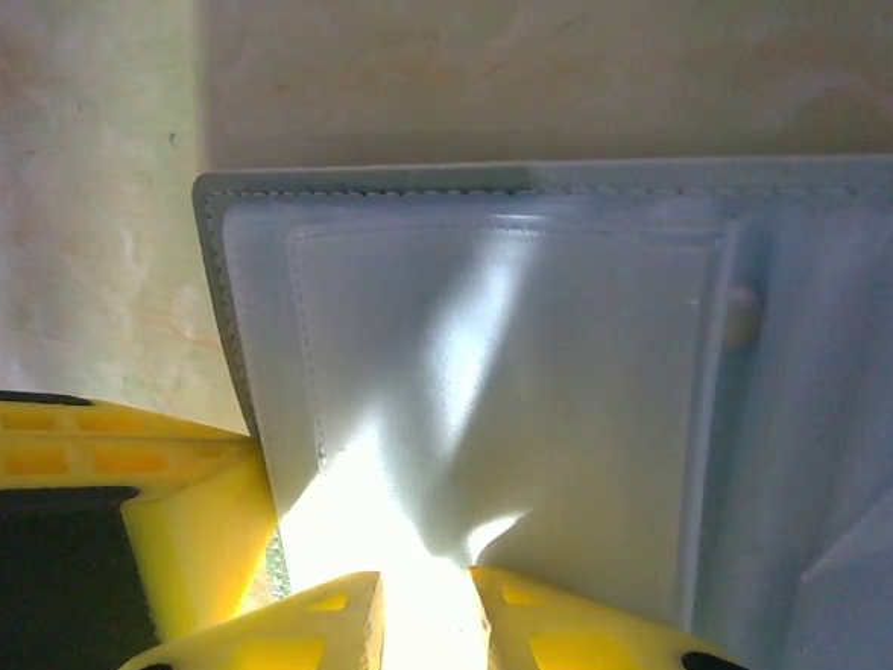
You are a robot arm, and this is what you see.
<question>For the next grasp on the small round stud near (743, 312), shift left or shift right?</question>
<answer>Right.</answer>
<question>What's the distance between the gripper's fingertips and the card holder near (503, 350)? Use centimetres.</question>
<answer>4.2 centimetres.</answer>
